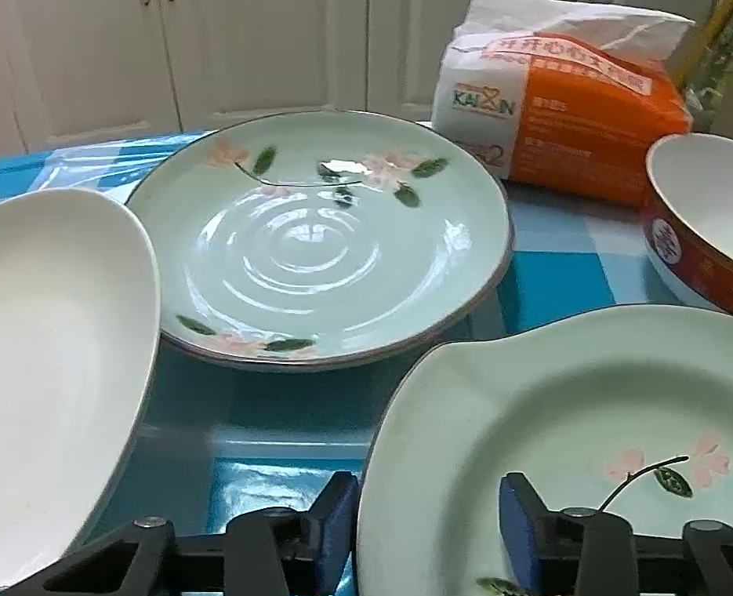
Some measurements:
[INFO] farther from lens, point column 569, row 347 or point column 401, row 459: Point column 569, row 347
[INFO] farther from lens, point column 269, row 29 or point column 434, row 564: Point column 269, row 29
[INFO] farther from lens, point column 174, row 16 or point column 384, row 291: Point column 174, row 16
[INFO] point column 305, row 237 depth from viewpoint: 23.4 cm
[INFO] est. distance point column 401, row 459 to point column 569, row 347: 6.6 cm
